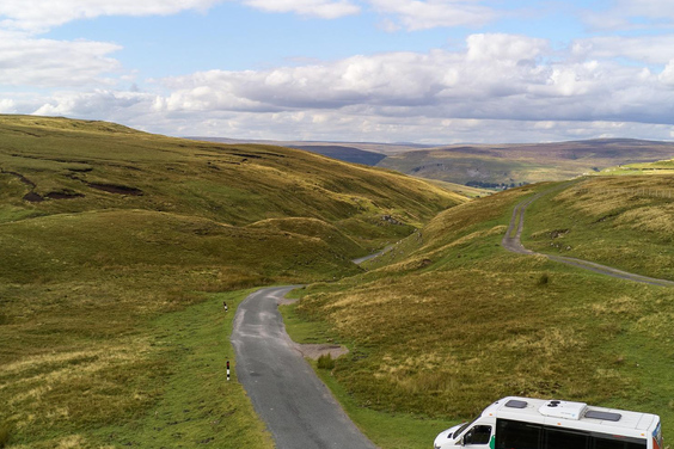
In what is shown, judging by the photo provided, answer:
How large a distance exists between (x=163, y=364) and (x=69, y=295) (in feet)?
99.3

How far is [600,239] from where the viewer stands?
6082 centimetres

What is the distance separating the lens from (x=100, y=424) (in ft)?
92.5

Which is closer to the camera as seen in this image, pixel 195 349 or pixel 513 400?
pixel 513 400

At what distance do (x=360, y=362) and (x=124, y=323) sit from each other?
29835mm

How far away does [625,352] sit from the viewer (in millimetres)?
30092

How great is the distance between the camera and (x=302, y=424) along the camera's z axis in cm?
2558

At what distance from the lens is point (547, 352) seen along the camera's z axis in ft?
103

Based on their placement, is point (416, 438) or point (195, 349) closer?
point (416, 438)

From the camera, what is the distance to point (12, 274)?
220 ft

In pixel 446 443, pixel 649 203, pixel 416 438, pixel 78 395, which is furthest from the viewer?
pixel 649 203

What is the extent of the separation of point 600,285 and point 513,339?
1235 cm

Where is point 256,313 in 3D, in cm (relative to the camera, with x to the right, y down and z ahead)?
(-863, 964, 5450)

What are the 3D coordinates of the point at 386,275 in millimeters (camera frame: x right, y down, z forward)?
(6974, 7168, 70248)

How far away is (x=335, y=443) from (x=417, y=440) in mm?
3843

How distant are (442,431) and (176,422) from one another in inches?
572

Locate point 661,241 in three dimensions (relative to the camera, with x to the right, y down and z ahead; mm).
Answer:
(35755, 1957, 54505)

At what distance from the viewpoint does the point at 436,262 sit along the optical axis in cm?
6994

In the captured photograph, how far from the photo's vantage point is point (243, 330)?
155ft

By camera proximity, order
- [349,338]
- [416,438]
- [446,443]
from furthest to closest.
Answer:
[349,338]
[416,438]
[446,443]

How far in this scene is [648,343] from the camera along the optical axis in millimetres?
30822

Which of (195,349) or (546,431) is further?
(195,349)

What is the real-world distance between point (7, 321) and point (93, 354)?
706 inches
